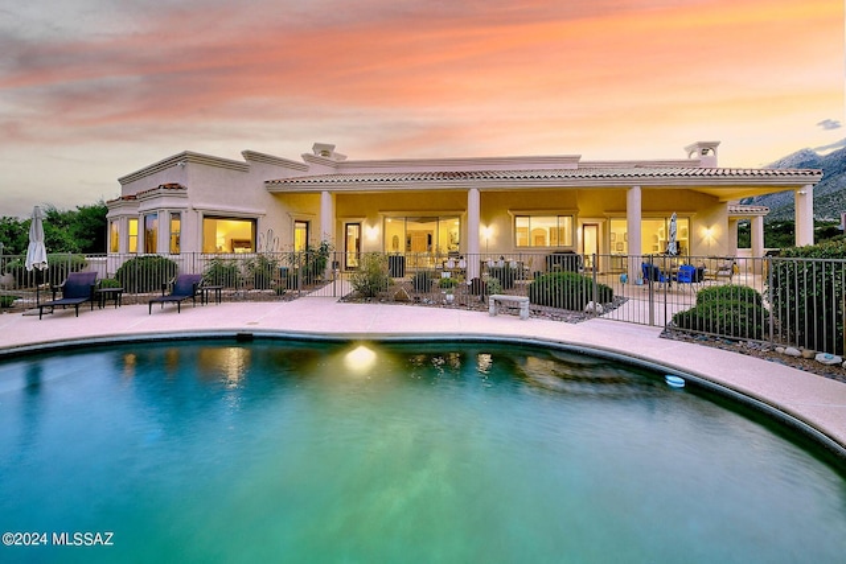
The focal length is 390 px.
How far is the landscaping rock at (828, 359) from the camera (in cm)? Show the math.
Opposite edges: (815, 356), (843, 362)
Physical size ~ 37.8 cm
Size in pixels = sqrt((843 - 815)**2 + (362 - 356)**2) = 29 px
Distance = focal length * physical size / size in pixels = 390 * 37.8 / 29 = 508.3 cm
